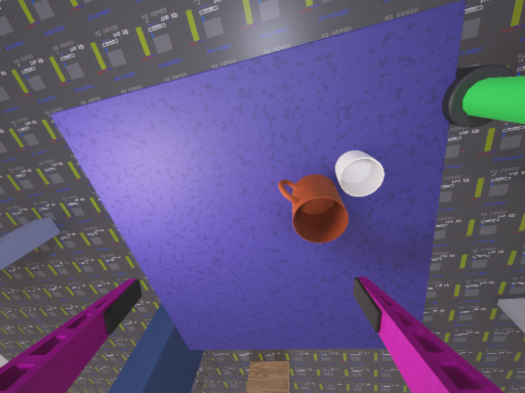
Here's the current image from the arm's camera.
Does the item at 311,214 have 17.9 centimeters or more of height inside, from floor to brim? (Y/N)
N
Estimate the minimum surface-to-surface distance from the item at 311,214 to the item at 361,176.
about 1.1 centimeters
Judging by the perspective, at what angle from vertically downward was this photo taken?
about 27 degrees
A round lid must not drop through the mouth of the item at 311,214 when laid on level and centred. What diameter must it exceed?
about 8.9 centimeters
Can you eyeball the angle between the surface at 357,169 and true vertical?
about 90 degrees
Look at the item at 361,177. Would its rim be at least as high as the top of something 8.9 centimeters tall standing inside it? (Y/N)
N
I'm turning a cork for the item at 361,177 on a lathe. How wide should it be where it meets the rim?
about 6.8 centimeters
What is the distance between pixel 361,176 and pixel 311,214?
about 12.6 centimeters
